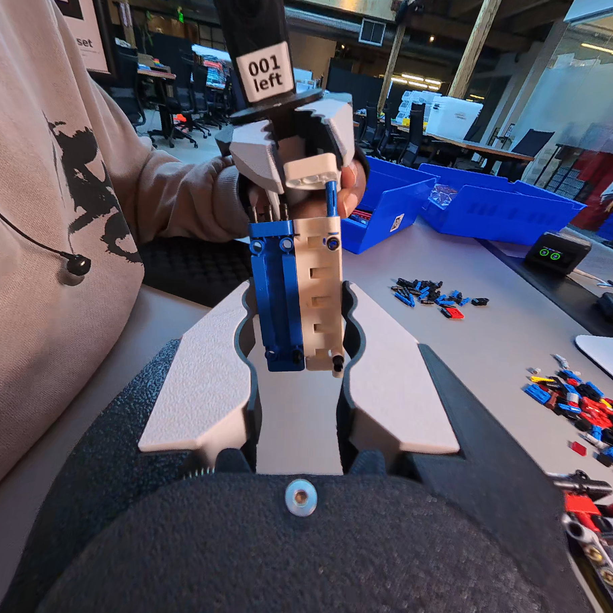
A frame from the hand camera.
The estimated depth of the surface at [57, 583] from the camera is 1.6 in.
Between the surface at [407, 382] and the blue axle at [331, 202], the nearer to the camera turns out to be the surface at [407, 382].
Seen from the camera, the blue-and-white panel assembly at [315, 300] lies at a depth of 5.4 in.
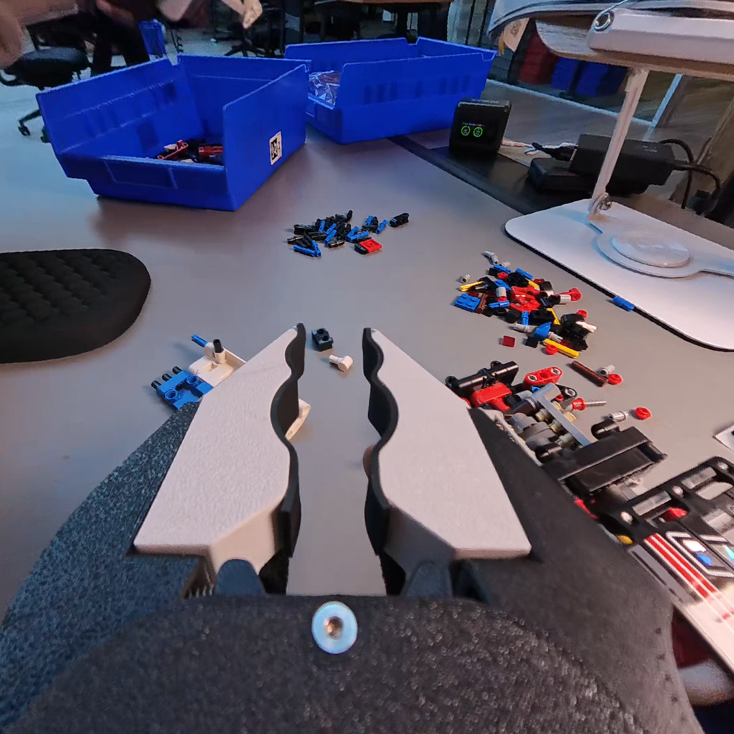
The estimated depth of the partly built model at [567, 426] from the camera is 7.6 in.
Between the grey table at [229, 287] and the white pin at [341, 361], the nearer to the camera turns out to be the white pin.
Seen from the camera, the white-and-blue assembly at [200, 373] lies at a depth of 9.3 in.
